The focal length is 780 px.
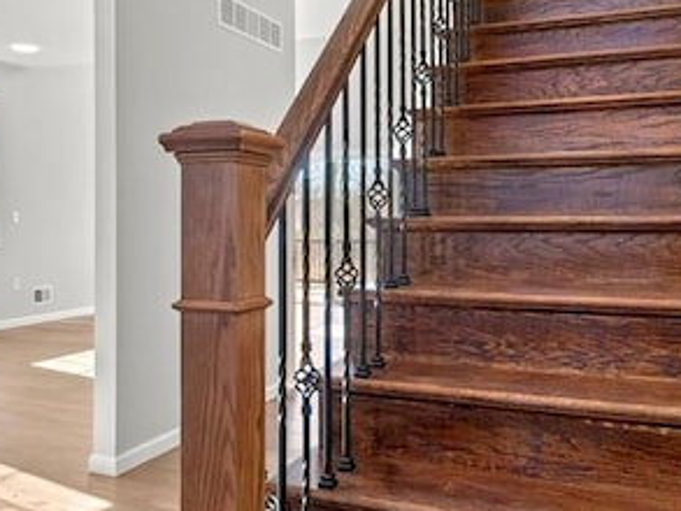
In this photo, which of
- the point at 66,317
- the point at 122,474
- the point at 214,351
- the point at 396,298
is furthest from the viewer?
the point at 66,317

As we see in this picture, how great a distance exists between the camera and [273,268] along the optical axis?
4.27 metres

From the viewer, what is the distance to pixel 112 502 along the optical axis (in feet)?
9.22

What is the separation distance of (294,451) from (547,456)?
2.75 ft

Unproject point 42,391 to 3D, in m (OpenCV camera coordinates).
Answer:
(-1.76, 0.80, 4.55)

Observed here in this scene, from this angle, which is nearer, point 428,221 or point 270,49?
point 428,221

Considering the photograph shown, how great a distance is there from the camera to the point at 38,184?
7550mm

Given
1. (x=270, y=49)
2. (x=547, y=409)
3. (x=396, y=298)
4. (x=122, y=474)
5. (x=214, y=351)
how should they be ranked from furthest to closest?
(x=270, y=49) > (x=122, y=474) > (x=396, y=298) > (x=547, y=409) > (x=214, y=351)

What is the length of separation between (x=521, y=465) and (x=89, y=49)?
241 inches

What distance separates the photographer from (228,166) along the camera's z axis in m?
1.22

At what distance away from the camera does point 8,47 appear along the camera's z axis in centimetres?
644

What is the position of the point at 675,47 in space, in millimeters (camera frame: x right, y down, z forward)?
(988, -619, 2346)

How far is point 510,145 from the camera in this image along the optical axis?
2.41 meters

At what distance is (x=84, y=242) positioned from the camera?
319 inches

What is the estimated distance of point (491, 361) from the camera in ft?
6.01

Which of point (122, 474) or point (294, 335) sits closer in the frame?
point (122, 474)

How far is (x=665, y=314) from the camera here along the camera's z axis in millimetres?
1676

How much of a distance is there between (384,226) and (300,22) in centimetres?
426

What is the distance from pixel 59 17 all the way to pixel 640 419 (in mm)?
5286

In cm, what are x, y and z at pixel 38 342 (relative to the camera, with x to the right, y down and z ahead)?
(-248, 71, 630)

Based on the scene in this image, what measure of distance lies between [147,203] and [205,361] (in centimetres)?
221

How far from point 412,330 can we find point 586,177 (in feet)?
2.16
